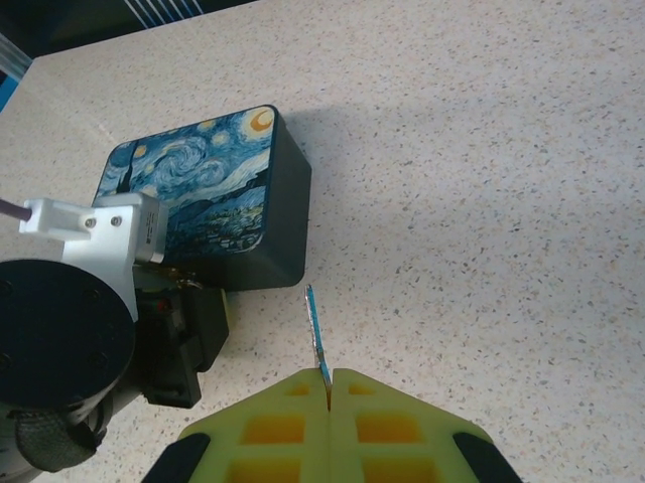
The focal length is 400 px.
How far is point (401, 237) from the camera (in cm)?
30.5
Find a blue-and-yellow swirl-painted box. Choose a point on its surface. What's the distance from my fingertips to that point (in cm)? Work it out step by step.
Where the fingertips would meet: at (329, 391), depth ≈ 9.3 cm
Blue-and-yellow swirl-painted box: at (229, 175), depth ≈ 29.0 cm
Forward = object depth - fingertip depth = 29.0 - 9.3 = 19.7 cm
Right of the fingertips ≈ -7.1 cm
Down from the fingertips ≈ -8.6 cm
Straight-line distance = √(forward² + right² + down²) = √(19.7² + (-7.1)² + (-8.6)²) = 22.6 cm
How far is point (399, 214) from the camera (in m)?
0.31
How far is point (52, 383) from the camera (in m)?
0.12
